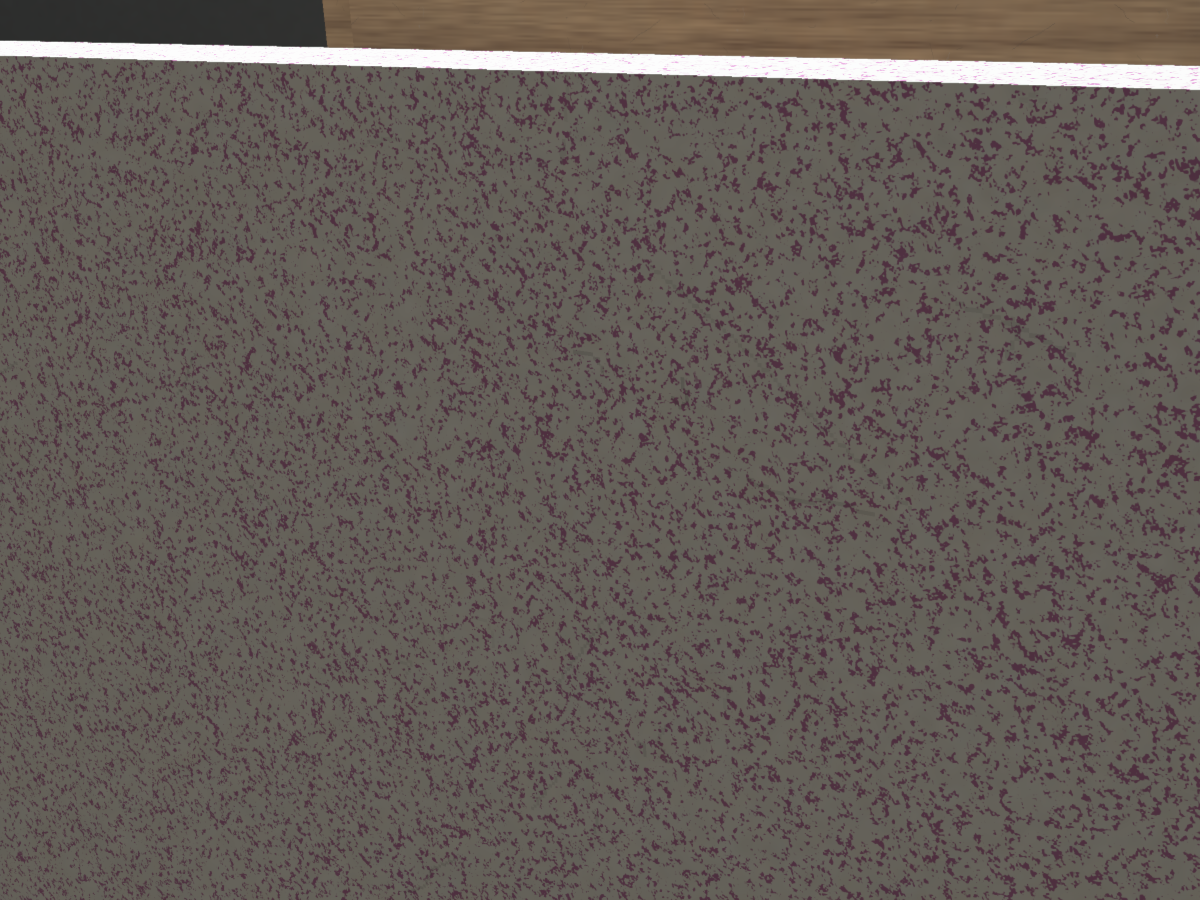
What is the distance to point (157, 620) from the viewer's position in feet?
1.209

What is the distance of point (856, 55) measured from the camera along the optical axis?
591 mm

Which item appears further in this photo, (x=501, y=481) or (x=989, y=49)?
(x=989, y=49)

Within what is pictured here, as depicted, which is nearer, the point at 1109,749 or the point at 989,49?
the point at 1109,749

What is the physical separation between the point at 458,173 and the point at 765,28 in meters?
0.349

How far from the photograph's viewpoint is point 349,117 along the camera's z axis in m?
0.294

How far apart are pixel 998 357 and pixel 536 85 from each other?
83 mm

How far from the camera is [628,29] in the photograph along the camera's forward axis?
0.642 metres

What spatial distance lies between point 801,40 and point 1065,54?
9.4cm

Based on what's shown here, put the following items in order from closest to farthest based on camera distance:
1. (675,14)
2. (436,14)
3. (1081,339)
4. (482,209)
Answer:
1. (1081,339)
2. (482,209)
3. (675,14)
4. (436,14)

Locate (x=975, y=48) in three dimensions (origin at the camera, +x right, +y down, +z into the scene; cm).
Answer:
(12.0, -12.8, 56.6)

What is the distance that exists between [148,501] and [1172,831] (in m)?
0.209

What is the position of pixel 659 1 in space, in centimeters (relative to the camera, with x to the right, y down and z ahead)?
(2.1, -15.9, 63.1)

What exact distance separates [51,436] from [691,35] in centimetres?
32.8

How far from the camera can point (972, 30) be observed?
0.564 m

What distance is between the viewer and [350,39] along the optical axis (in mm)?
739

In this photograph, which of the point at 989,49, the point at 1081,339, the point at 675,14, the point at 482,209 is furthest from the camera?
the point at 675,14

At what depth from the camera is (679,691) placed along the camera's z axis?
0.289 meters

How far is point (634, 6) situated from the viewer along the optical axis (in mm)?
637

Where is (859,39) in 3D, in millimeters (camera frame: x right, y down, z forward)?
(86, -136, 589)

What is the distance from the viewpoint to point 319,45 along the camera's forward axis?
4.097 metres

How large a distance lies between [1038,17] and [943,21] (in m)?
0.032

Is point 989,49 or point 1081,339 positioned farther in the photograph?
point 989,49
